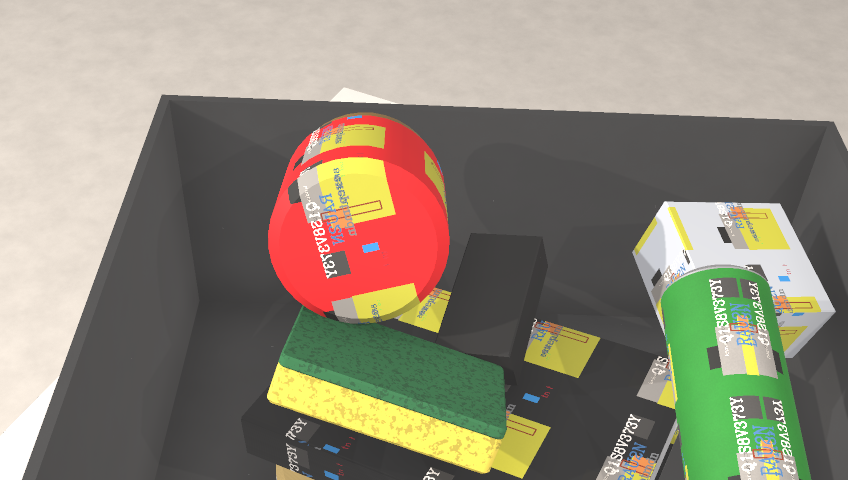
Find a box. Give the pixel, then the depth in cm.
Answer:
(495, 300), 56.3 cm

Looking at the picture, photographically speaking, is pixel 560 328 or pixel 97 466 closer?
pixel 97 466

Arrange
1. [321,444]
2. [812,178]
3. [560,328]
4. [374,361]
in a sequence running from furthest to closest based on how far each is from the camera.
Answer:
[812,178] → [560,328] → [321,444] → [374,361]

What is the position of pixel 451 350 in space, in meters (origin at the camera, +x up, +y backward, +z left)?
(-0.057, -0.540, -0.014)

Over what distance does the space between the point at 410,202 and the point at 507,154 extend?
15.6cm

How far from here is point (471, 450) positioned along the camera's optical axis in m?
0.480

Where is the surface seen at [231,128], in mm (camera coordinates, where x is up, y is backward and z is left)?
(67, -625, 116)

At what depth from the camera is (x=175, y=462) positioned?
2.042 ft

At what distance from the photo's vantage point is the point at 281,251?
1.651 feet

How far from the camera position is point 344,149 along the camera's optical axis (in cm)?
50.4

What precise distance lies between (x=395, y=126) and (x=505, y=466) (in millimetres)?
184

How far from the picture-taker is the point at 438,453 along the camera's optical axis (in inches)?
18.96

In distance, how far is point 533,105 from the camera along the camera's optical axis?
2.288 meters

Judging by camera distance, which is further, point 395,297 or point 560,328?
point 560,328

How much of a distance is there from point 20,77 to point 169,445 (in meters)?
1.882

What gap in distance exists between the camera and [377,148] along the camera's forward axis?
0.507 metres

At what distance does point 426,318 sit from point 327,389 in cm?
14.3

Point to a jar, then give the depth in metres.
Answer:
(361, 220), 0.497 metres

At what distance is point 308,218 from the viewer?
1.629ft
